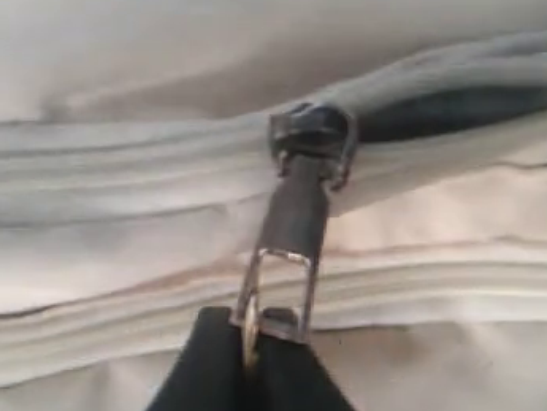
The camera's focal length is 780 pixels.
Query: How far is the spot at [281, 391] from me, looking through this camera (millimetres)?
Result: 92 millimetres
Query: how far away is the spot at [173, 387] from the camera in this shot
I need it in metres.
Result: 0.092 metres
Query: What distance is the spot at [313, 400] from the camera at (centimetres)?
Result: 9.0 centimetres
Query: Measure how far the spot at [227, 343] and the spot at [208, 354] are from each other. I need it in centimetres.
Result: 0.4 centimetres
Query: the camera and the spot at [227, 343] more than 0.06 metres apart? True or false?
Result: true
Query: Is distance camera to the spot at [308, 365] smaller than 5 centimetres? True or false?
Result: false
